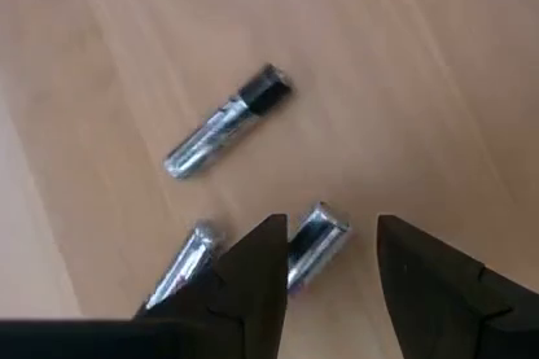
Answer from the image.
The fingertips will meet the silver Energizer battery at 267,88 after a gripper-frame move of 2.0 centimeters to the left, 3.4 centimeters up and 1.8 centimeters forward.
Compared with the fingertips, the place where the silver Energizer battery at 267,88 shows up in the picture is higher.
